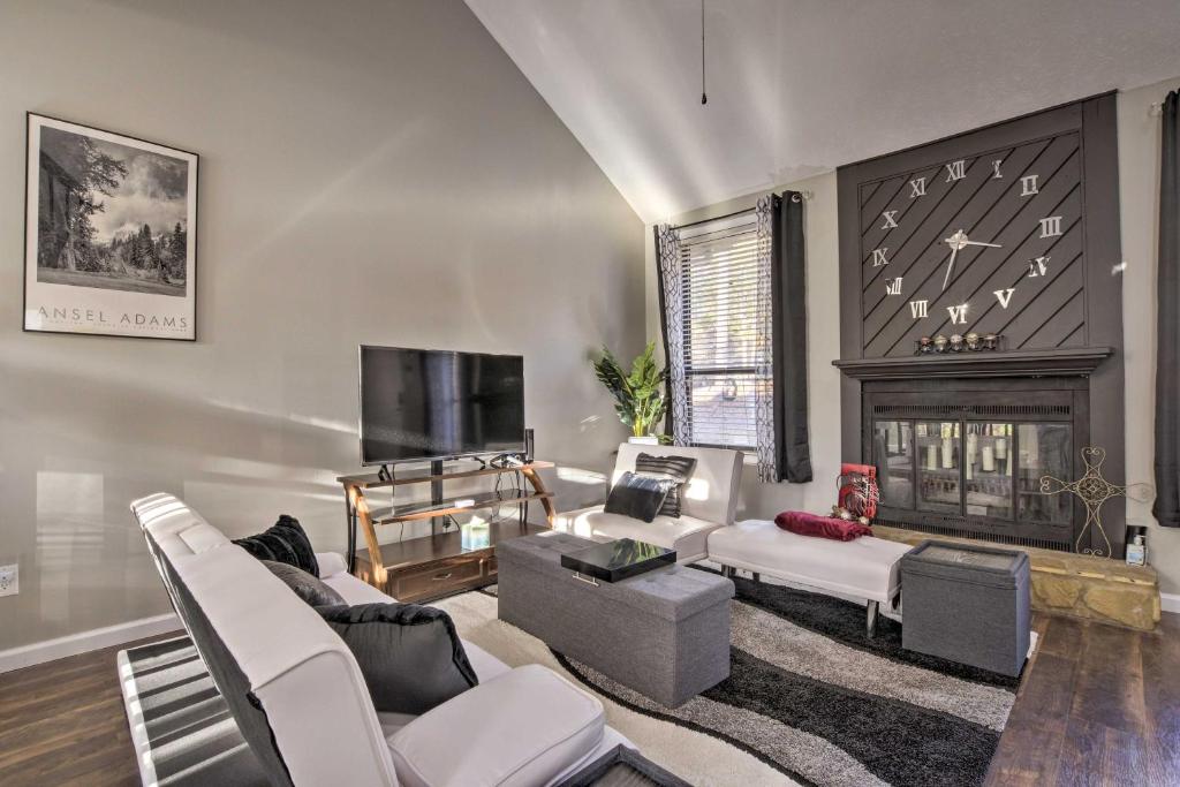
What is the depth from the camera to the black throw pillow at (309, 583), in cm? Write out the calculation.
Opposite edges: (260, 560), (347, 604)
True size parallel to the image plane ≈ 22.2 cm
Size in pixels = √((347 − 260)² + (604 − 560)²) = 97 px
Focal length ≈ 610 px
Distance = focal length × true size / size in pixels = 610 × 22.2 / 97 = 139.6 cm
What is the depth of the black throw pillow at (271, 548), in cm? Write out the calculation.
Opposite edges: (232, 542), (319, 569)
True size parallel to the image plane ≈ 30.3 cm
Size in pixels = √((319 − 232)² + (569 − 542)²) = 91 px
Distance = focal length × true size / size in pixels = 610 × 30.3 / 91 = 203.1 cm
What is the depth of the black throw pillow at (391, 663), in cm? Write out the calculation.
Opposite edges: (317, 608), (477, 683)
True size parallel to the image plane ≈ 35.1 cm
Size in pixels = √((477 − 317)² + (683 − 608)²) = 177 px
Distance = focal length × true size / size in pixels = 610 × 35.1 / 177 = 121.0 cm
